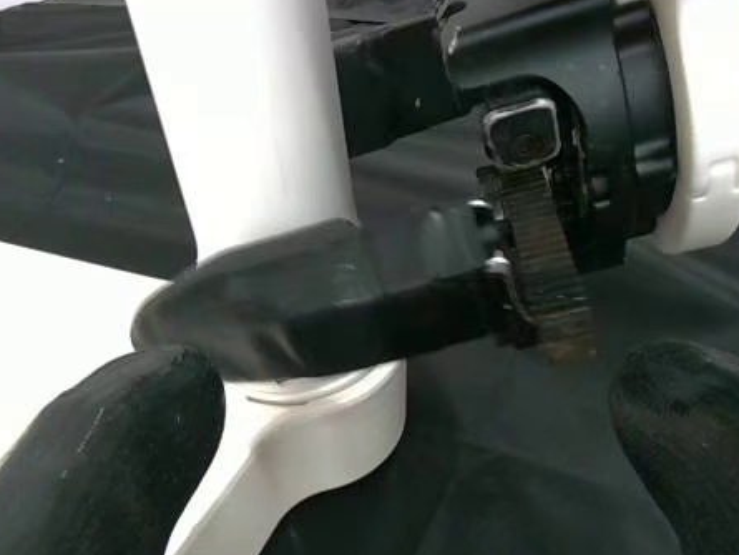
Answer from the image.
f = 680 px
the point at (x=640, y=235) camera distance: 0.122 m
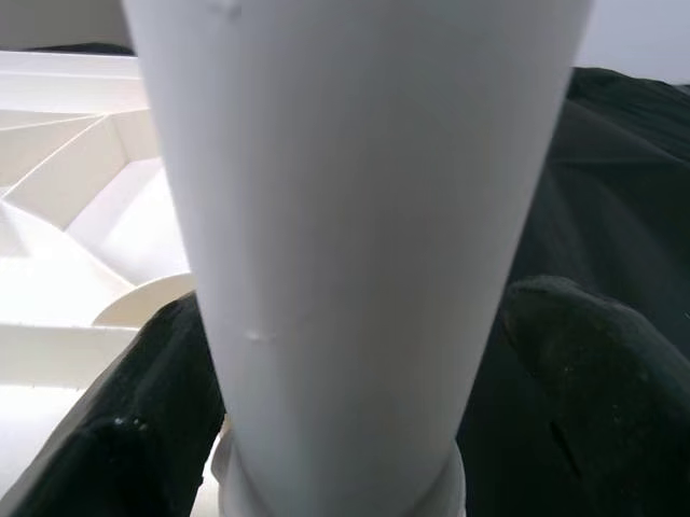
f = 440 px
the point at (x=261, y=87) camera distance: 0.039 m
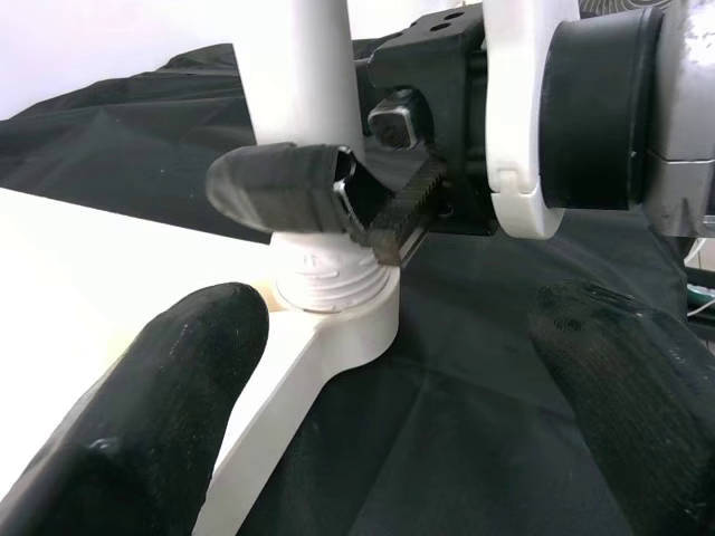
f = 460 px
the point at (x=678, y=384) camera distance: 0.061 m
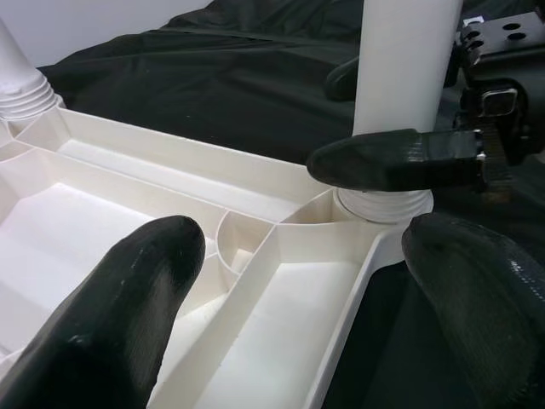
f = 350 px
the point at (x=369, y=146) camera distance: 0.158 m
